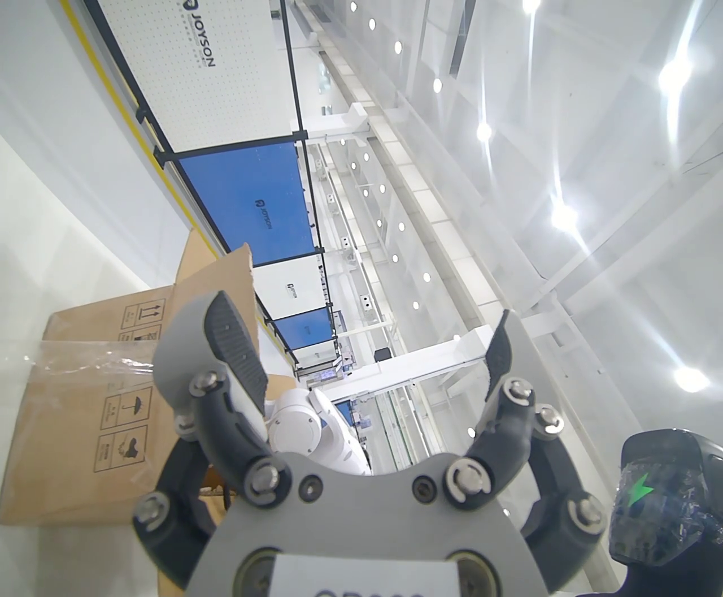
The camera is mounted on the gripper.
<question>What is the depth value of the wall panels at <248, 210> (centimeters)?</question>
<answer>265.4 centimeters</answer>
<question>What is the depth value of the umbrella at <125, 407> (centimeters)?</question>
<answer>27.2 centimeters</answer>
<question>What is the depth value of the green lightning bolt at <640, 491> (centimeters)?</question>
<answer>34.9 centimeters</answer>
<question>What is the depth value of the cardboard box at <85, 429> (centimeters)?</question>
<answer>26.0 centimeters</answer>
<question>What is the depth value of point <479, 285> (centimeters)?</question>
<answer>662.7 centimeters</answer>
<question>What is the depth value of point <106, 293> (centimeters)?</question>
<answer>42.1 centimeters</answer>
